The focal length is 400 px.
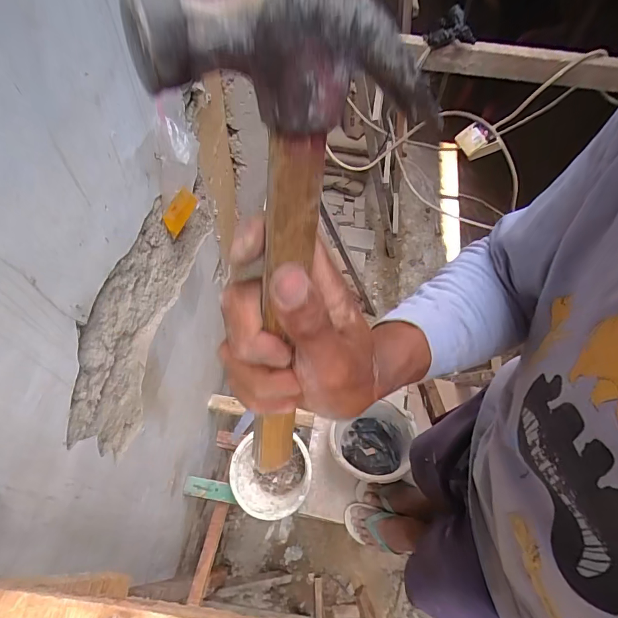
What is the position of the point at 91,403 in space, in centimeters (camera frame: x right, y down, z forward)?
(-36.8, 15.9, 66.4)

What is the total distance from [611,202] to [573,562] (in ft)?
0.764

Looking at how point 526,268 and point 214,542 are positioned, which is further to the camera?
point 214,542

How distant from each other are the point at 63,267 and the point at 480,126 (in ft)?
3.584

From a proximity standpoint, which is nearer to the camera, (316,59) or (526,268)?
(316,59)

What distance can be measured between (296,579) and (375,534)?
3.878 feet

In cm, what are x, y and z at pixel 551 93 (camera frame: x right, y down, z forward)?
(66.2, -59.2, 112.4)

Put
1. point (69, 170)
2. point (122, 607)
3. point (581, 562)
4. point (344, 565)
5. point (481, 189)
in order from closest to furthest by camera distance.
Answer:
point (581, 562) < point (122, 607) < point (69, 170) < point (481, 189) < point (344, 565)

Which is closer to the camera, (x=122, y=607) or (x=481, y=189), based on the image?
(x=122, y=607)

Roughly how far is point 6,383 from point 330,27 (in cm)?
51.4

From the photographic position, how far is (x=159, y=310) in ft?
2.861

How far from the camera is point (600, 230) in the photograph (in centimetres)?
25.4

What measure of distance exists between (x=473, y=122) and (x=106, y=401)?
1.153 meters

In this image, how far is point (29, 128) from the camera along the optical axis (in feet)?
1.372

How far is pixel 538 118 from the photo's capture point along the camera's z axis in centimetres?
121.0

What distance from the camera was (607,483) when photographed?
0.756ft

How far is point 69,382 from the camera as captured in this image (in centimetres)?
56.9

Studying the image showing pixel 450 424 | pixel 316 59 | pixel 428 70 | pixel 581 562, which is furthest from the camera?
pixel 428 70

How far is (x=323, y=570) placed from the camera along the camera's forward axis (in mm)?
2144

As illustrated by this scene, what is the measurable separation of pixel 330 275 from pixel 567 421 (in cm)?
18.3

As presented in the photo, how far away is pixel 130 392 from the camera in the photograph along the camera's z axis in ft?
2.624

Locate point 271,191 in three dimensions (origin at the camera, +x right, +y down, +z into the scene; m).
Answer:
(-0.016, -0.050, 0.169)

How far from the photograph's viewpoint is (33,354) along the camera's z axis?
0.492 metres
